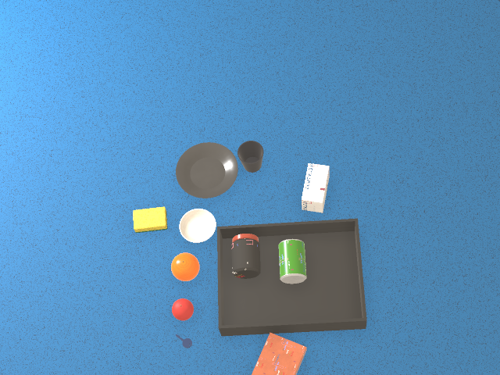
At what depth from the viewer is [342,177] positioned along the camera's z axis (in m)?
2.702

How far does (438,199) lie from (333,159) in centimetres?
33.4

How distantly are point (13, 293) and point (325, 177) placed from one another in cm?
96.3

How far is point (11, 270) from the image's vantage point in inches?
104.59

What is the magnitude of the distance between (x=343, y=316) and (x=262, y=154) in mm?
536

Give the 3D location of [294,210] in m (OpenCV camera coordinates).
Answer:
(0.130, 0.068, 2.668)

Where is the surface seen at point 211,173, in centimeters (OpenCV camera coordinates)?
(-11.7, -4.1, 273.8)

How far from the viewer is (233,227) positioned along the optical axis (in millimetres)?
2578

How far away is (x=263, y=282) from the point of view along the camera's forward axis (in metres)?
2.576

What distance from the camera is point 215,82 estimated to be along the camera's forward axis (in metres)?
2.883

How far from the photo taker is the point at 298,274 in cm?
250.4

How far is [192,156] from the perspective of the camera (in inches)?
108.65

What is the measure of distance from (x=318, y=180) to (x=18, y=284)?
3.029ft

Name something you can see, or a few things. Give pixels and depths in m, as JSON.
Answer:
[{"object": "can", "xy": [292, 261], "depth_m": 2.517}, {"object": "sponge", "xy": [150, 219], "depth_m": 2.658}]

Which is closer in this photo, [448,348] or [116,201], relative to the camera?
[448,348]

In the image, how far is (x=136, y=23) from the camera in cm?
300.7

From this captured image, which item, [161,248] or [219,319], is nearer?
[219,319]

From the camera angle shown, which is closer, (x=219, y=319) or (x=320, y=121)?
(x=219, y=319)
